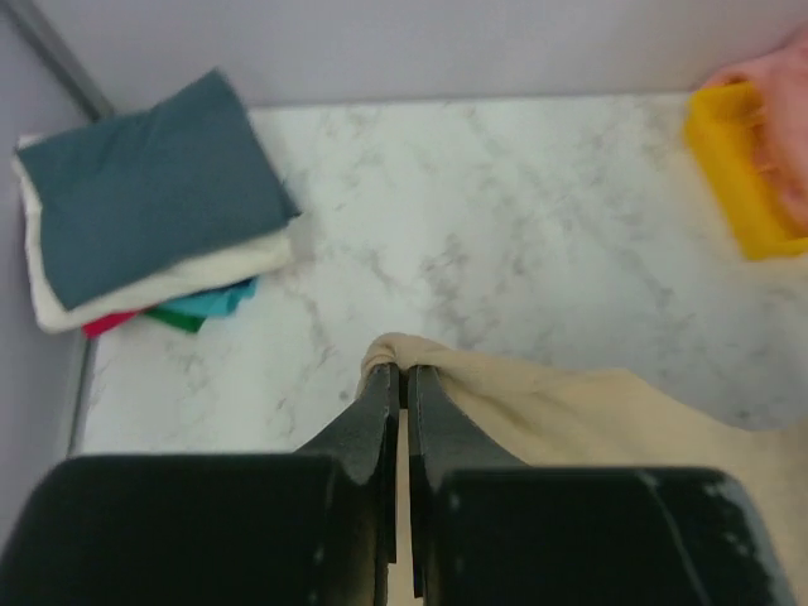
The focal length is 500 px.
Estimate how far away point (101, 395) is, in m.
0.562
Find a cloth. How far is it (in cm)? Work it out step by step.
Position in the image: (169, 183)
Endpoints: (41, 233), (258, 145)
Apparent size = sqrt((258 - 41)**2 + (233 - 145)**2) = 234 px
Physical size ~ 23.6 cm
Distance = focal length * physical size / apparent size = 500 * 23.6 / 234 = 50.4 cm
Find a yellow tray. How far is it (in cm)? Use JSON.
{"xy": [720, 135], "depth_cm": 67.4}
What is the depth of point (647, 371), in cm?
58.9
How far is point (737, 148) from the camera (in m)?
0.704
